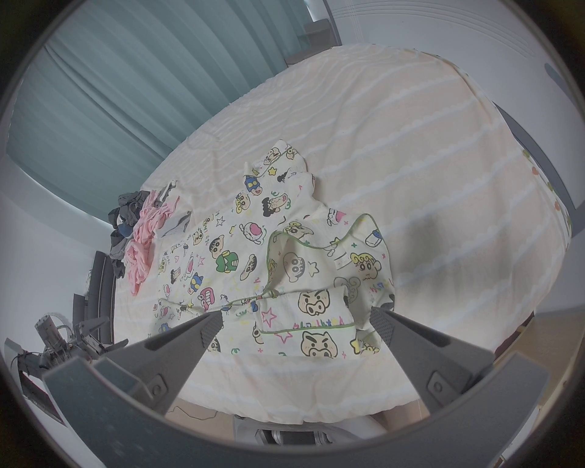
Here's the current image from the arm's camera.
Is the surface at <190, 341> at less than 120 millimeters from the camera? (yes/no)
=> Yes.
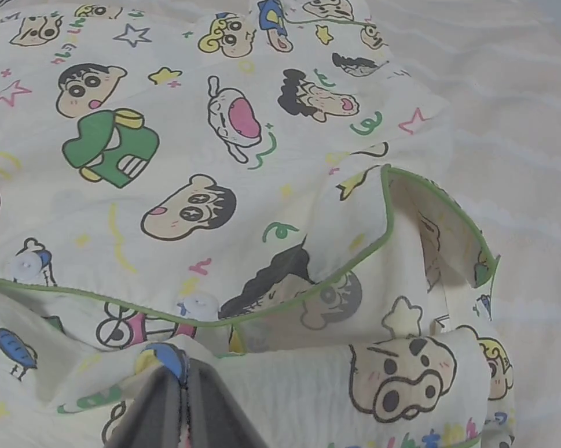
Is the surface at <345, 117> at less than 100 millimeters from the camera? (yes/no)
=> No.
